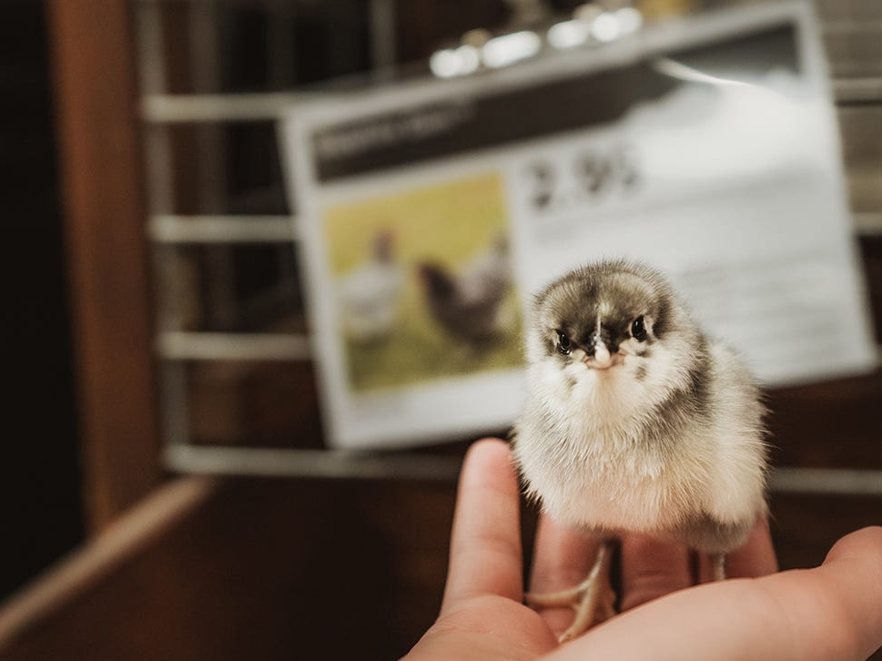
What's the actual width across the baby chick?
[a] 6.0 centimeters
[b] 10.1 centimeters
[a]

So how far away from us is the baby chick in this picture?
[a] 23.0 centimeters
[b] 45.2 centimeters
[c] 32.3 centimeters
[d] 16.4 centimeters
[c]

